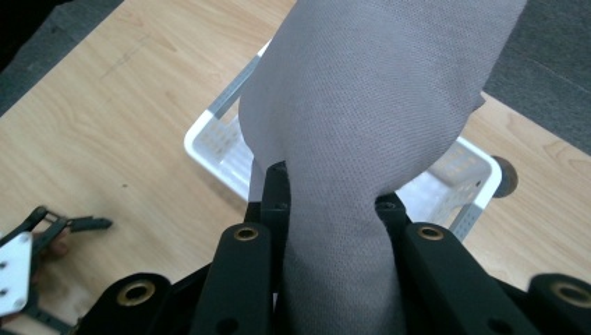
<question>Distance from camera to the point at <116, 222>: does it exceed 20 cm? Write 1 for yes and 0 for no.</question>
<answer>1</answer>
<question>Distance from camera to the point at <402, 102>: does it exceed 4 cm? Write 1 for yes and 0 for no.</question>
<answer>1</answer>
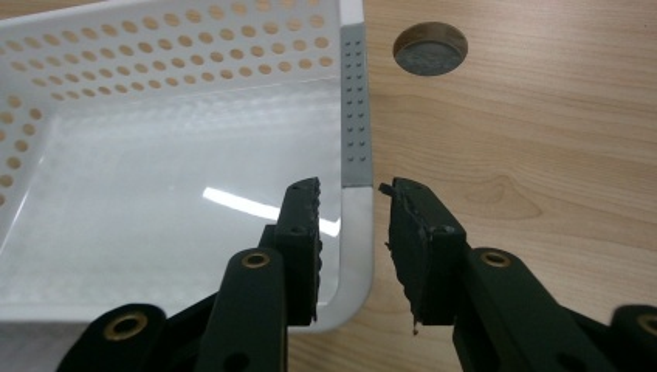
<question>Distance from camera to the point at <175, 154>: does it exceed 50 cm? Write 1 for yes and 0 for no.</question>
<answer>0</answer>
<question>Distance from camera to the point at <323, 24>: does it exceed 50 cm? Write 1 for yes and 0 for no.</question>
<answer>0</answer>
